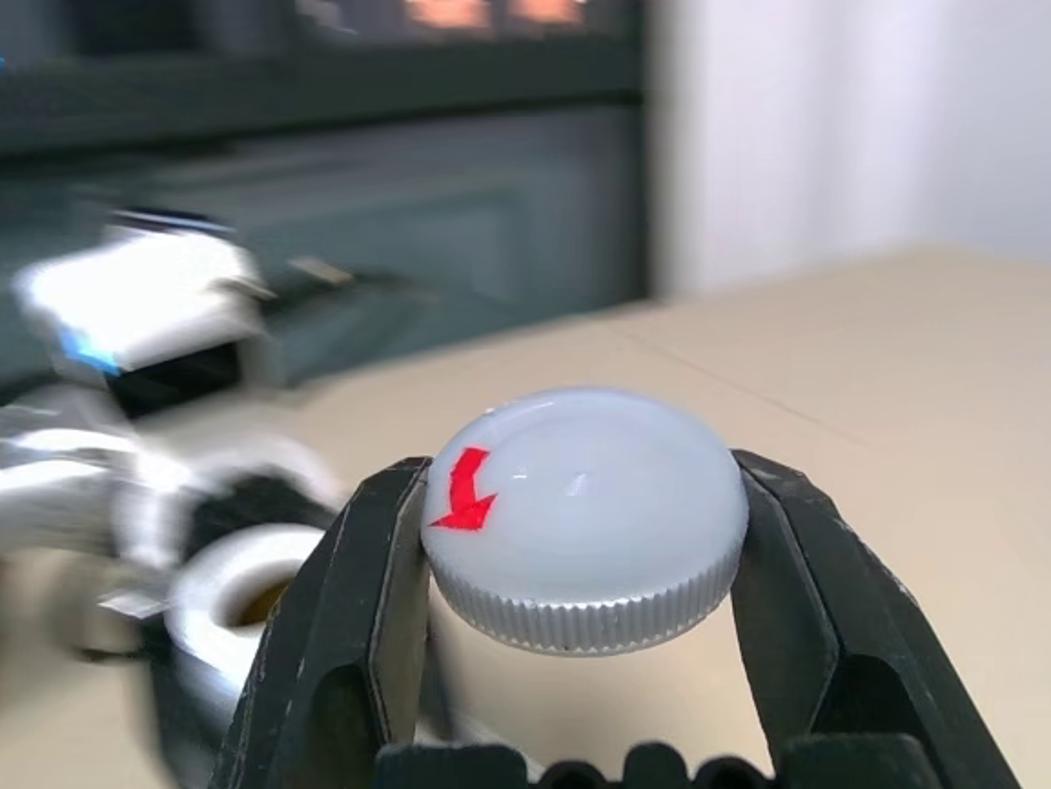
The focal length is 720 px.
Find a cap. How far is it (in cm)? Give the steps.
Pixel: (587, 509)
Edge pixels: (423, 521), (745, 521)
Apparent size = 745 − 423 = 322 px
True size ≈ 4.9 cm
Depth = focal length × true size / apparent size = 720 × 4.9 / 322 = 11.0 cm
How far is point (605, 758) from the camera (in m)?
0.32
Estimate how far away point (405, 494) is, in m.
0.11
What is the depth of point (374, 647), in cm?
8.0
